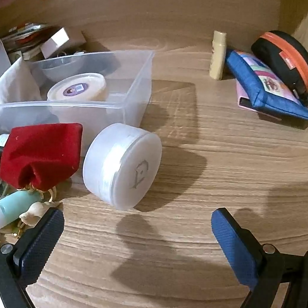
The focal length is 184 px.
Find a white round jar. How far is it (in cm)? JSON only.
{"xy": [122, 164], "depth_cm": 11.4}
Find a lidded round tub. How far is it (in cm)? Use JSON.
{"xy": [77, 87], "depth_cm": 18.2}
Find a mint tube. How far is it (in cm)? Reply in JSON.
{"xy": [6, 209], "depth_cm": 13.0}
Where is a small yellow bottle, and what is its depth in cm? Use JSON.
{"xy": [218, 55], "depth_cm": 28.0}
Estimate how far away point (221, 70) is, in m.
0.303
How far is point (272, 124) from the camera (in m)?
0.222
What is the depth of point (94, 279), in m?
0.115
